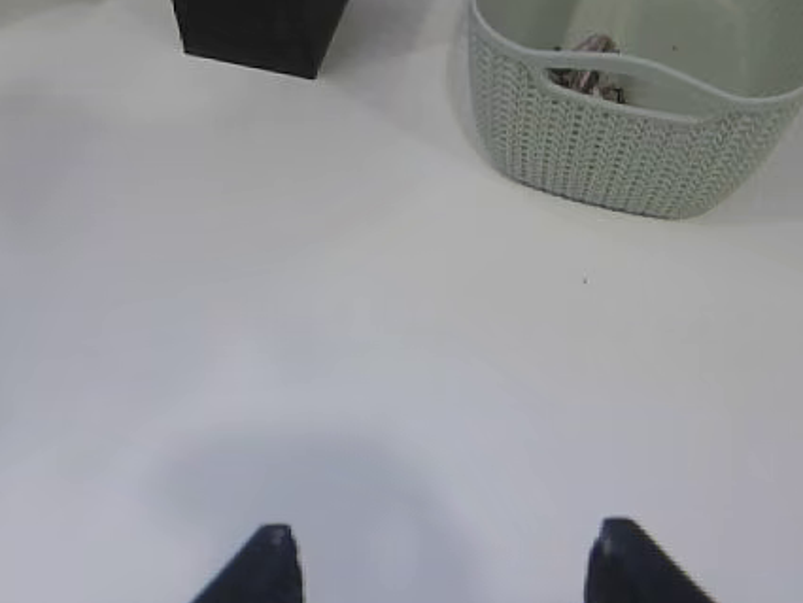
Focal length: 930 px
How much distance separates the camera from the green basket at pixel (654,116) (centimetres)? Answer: 37.1 cm
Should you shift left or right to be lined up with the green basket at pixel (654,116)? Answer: right
